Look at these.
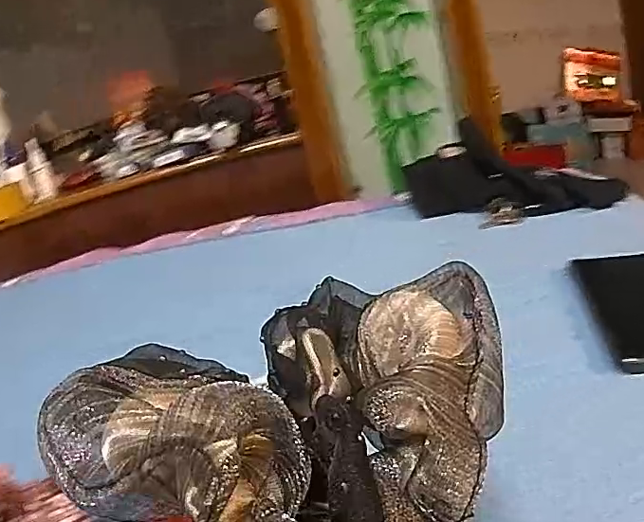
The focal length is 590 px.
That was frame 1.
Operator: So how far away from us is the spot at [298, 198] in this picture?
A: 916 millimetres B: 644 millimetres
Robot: A
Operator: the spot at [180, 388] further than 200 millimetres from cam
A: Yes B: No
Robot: B
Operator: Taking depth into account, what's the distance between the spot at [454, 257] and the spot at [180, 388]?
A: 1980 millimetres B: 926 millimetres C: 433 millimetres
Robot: C
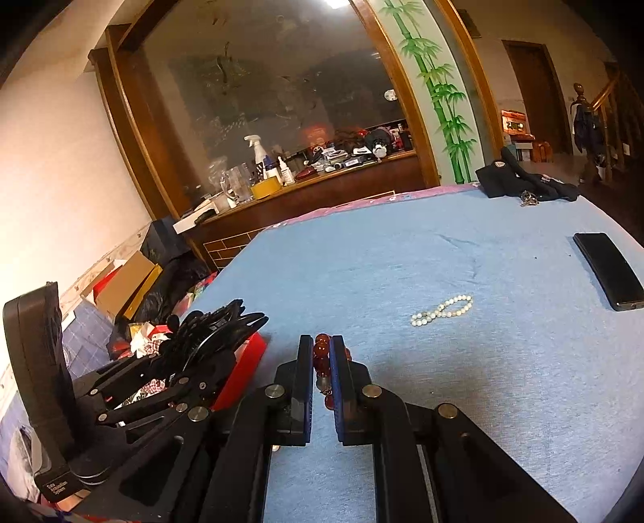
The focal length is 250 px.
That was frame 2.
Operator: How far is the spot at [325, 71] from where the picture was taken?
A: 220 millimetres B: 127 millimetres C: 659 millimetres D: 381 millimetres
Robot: C
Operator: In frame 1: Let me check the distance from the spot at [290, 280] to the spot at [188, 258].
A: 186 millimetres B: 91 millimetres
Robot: A
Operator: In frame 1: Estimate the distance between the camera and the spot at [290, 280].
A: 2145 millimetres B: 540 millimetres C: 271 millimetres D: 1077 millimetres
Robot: B
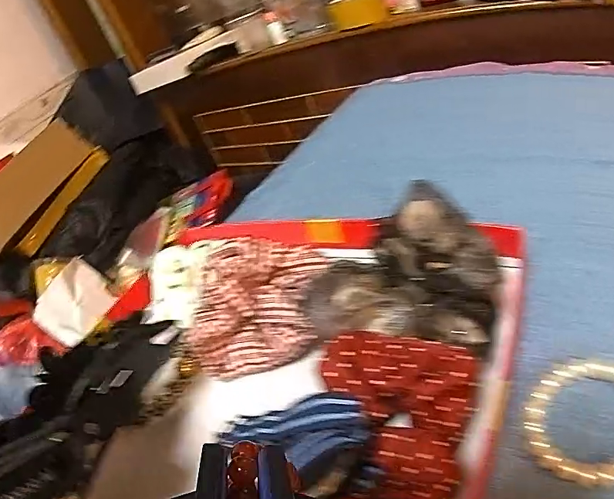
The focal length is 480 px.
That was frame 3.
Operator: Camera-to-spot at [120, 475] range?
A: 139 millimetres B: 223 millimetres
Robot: B
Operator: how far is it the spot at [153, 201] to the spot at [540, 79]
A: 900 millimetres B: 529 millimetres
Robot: A
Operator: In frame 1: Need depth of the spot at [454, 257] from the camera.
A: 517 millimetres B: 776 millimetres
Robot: A
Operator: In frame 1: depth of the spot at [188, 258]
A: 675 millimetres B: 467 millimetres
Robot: A
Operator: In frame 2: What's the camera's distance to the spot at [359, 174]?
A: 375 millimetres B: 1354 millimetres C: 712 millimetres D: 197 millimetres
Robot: C
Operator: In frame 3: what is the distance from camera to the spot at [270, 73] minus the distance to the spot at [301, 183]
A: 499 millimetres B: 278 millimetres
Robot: A
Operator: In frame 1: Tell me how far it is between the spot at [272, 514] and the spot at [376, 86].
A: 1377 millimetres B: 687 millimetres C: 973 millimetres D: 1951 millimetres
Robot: C
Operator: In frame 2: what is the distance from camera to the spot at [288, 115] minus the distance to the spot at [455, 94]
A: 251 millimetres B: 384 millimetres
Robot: A
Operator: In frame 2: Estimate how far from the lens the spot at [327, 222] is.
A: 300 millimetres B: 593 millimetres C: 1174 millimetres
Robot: B
